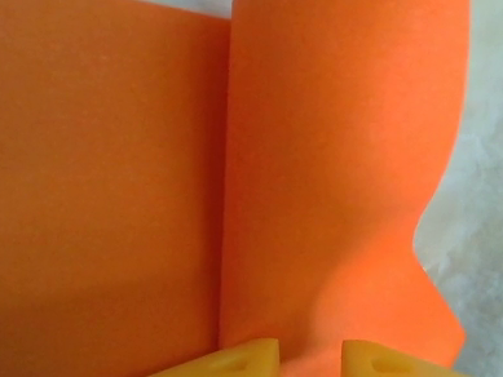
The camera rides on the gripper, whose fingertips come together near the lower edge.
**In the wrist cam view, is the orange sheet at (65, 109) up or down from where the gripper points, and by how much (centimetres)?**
Up by 5.3 cm

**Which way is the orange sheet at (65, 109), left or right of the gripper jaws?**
Left

